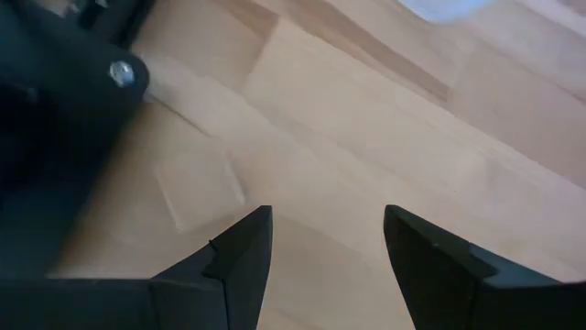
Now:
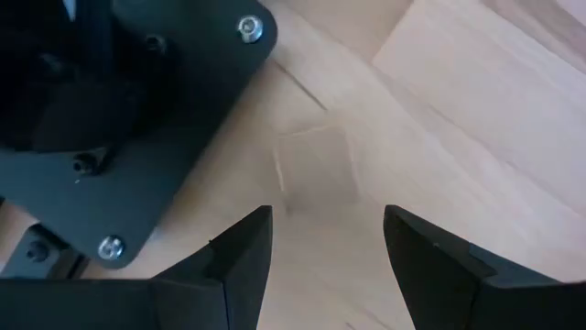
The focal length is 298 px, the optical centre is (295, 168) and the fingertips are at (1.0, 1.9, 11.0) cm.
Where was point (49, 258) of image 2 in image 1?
out of view
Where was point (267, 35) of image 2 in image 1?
[139, 77]
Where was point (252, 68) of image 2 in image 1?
[130, 106]
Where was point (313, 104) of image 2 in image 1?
[196, 132]
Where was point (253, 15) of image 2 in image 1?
[121, 60]
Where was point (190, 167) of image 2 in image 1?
[80, 203]
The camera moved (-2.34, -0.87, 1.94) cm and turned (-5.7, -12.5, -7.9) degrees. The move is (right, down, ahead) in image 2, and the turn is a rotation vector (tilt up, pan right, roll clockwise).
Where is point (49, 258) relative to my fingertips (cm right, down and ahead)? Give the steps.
Match in image 1: out of view, so can't triangulate
Depth: about 13.7 cm
Right of the camera: about -11.5 cm
Down from the camera: about 4.2 cm
Offset = (right, down, depth) - fingertips = (-11.5, 4.2, 13.7) - (1.0, 1.9, 11.0) = (-12.5, 2.3, 2.7) cm
Would closing now pinch that exact spot? no
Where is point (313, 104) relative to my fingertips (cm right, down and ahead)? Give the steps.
Match in image 1: (196, 132)
Lens distortion: small
Corrected for the turn = (196, 132) rotated by (5.7, 12.5, 7.9) degrees = (271, 95)
Shift in x = 271 - 313 = -42 px
Pixels from centre = 271 - 295 = -24 px
Depth = (focal length * move right - pixels from centre * move ahead) / shift = (298 * (-2.34) - (-24) * 1.94) / (-42) = (-697.32 - (-46.56)) / (-42) = -650.76 / (-42) = 15.5 cm
Right of the camera = (x - centre x) * depth / focal length = (313 - 295) * 15.5 / 298 = 0.9 cm
Down from the camera = (y - centre y) * depth / focal length = (104 - 168) * 15.5 / 298 = -3.3 cm
Offset = (right, down, depth) - fingertips = (0.9, -3.3, 15.5) - (1.0, 1.9, 11.0) = (-0.1, -5.2, 4.5) cm
Would closing now pinch that exact spot? no
